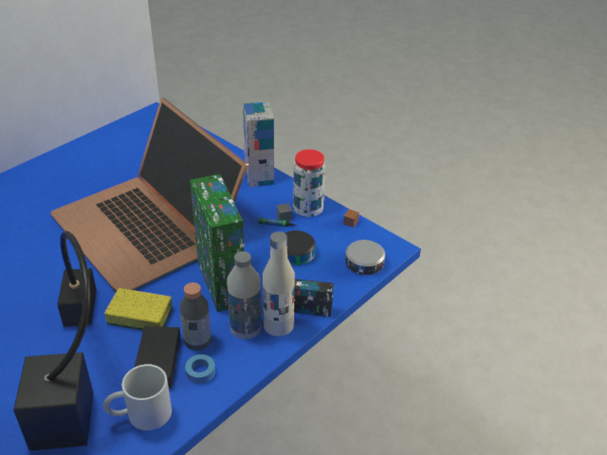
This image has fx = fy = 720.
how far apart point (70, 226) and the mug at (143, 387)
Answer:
0.53 m
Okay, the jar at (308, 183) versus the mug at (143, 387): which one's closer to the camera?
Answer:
the mug
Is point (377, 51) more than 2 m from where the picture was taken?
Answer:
yes
